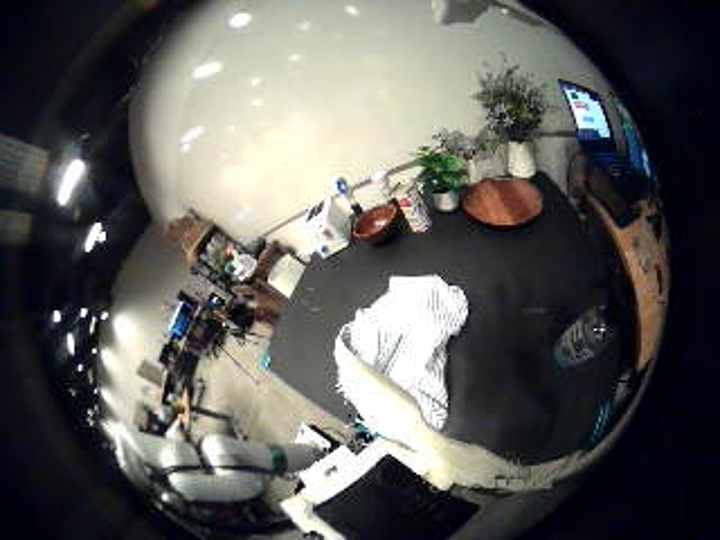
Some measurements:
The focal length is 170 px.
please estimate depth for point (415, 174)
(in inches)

28.0 inches.

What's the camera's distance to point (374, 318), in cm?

39.5 centimeters.

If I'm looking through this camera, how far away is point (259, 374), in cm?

186.0 centimeters.

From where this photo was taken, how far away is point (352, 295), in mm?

585 millimeters.

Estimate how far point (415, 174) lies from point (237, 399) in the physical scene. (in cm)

333.3 centimeters.

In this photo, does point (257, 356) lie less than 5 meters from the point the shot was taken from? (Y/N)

Y.

